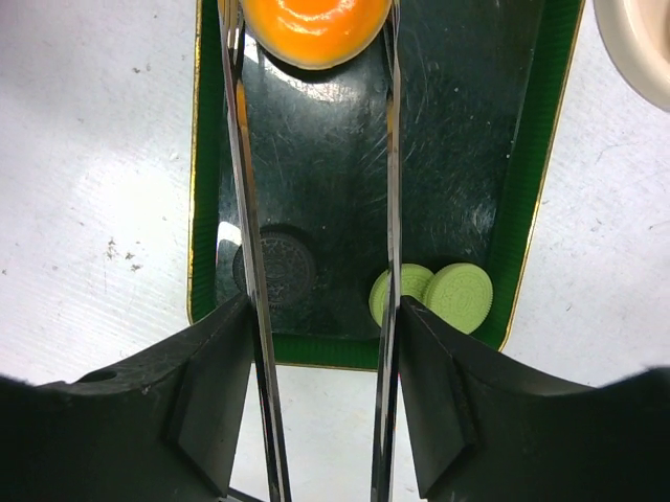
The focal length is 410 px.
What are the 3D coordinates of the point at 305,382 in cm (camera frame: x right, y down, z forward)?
(-1.8, 8.5, 26.3)

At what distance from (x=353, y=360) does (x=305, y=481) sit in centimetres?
10.9

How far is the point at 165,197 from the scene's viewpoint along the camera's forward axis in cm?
23.1

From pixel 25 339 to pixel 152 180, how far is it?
0.128m

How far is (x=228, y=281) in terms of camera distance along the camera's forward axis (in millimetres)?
241

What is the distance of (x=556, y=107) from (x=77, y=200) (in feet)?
0.856

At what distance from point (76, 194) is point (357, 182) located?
0.157 m

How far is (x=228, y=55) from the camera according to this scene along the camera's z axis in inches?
8.03

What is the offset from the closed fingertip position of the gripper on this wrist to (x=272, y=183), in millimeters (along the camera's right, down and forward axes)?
(-30, -55, 79)

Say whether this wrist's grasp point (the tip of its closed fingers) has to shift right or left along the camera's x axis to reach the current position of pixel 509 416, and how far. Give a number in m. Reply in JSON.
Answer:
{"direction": "right", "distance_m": 0.027}

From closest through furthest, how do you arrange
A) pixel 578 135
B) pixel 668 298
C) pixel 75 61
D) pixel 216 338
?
pixel 216 338 < pixel 75 61 < pixel 578 135 < pixel 668 298

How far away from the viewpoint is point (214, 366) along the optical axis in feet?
0.316

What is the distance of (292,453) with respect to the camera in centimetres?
27.6

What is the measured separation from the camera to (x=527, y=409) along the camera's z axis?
50 mm

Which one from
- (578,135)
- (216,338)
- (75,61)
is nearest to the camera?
(216,338)

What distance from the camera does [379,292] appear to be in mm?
239

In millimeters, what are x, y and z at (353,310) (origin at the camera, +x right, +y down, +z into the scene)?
(12, 37, 249)

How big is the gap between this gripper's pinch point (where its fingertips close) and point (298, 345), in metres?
0.105

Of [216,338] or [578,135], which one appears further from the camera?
[578,135]

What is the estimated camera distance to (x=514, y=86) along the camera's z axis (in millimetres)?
222

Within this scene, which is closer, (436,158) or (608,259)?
(436,158)

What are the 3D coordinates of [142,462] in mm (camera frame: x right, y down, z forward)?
(-29, 33, 62)

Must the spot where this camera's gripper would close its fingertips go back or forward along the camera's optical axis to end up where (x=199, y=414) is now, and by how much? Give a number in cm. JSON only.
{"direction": "back", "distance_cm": 6.4}

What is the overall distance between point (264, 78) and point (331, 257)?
104 millimetres

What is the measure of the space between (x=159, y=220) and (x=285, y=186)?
0.074m

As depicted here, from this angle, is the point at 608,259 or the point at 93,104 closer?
the point at 93,104

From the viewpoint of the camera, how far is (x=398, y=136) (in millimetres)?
225
